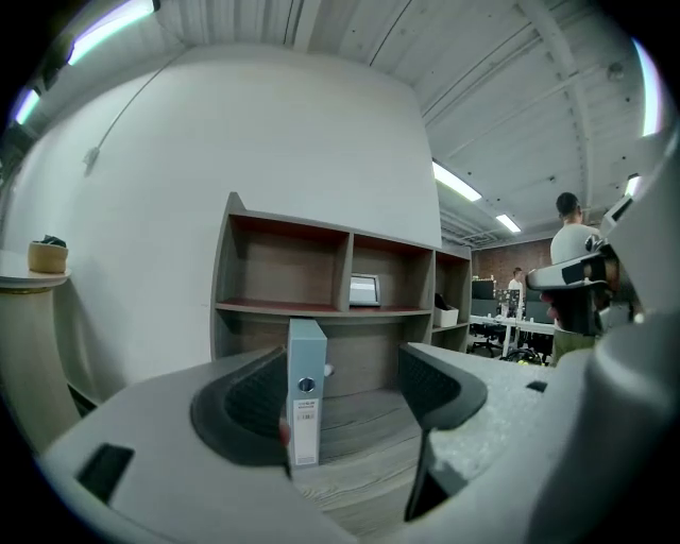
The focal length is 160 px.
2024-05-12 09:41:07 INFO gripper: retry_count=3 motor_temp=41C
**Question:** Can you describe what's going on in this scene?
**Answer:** A robot gripper is open in front of a grey shelving unit that stands against a white wall. A few items sit on and in front of the shelves. On the right, people can be seen in an office area with desks and chairs, under a white ceiling with strip lights.

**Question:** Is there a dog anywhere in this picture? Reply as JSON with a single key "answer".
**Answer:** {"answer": "no"}

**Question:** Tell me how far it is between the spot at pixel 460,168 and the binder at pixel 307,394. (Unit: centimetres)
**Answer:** approx 290.6 cm

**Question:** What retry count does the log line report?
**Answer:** 3 retries

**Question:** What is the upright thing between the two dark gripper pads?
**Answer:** It is a light blue file binder with a white label on its spine.

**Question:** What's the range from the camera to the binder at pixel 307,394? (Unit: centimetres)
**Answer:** 22.2 cm.

